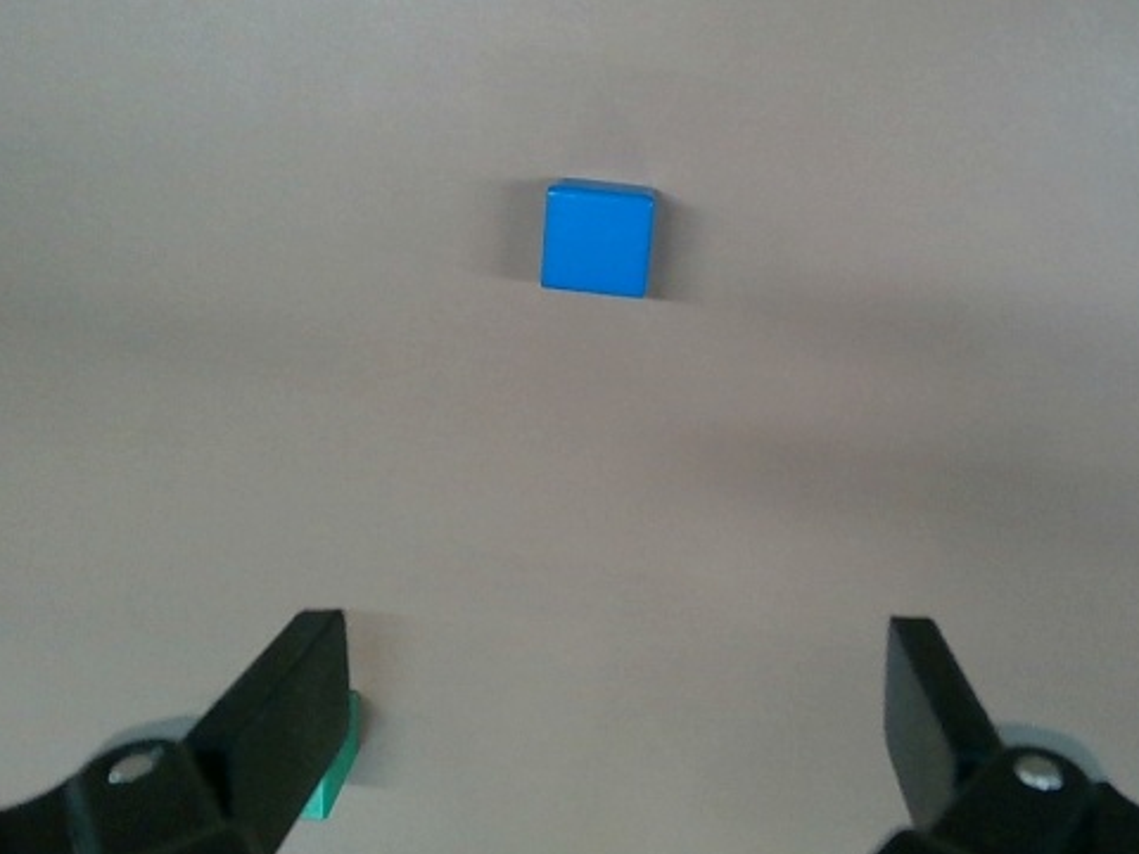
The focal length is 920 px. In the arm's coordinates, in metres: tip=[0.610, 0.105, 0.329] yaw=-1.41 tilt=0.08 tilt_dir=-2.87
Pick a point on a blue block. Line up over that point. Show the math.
Blue block: pixel (599, 224)
Where the gripper would land: (654, 296)
Offset right in the image ≈ -0.025 m
Offset up in the image ≈ 0.045 m
Image right, in the arm's axes = (cos(yaw), sin(yaw)) = (cos(-1.41), sin(-1.41)) = (0.160, -0.987)
Image up, in the arm's axes = (-sin(yaw), cos(yaw)) = (0.987, 0.160)
Move = offset right × image right + offset up × image up = -0.025 × (0.160, -0.987) + 0.045 × (0.987, 0.160) = (0.040, 0.032) m
Goal = tip + move = (0.610, 0.105) + (0.040, 0.032) = (0.650, 0.137) m
Distance to move = √(0.040² + 0.032²) = 0.051 m
Already lined up (within 0.02 m)? 0.051 ≥ 0.02, so no
